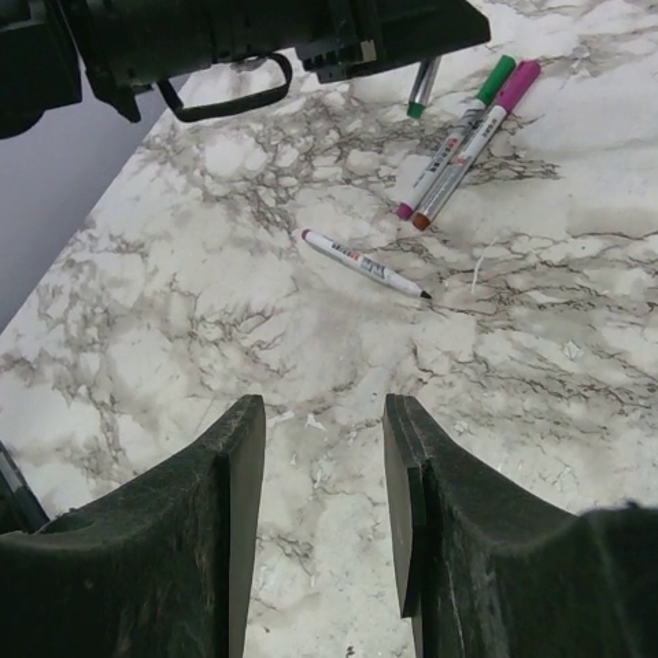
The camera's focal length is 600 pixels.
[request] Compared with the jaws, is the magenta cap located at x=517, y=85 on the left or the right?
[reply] Right
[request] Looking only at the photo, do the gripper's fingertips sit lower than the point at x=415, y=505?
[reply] No
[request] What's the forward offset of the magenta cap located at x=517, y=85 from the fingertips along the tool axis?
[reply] 30.1 cm
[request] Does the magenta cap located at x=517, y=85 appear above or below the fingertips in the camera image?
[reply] Above
